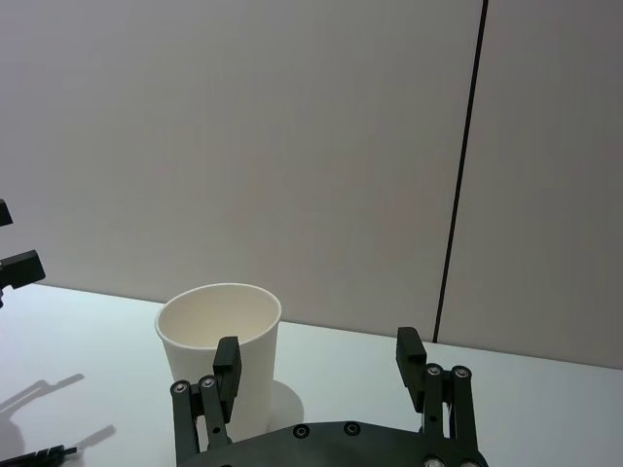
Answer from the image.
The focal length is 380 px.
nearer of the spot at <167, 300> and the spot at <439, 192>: the spot at <439, 192>
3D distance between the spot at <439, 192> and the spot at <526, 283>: 12.7 centimeters
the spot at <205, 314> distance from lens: 30.5 centimeters
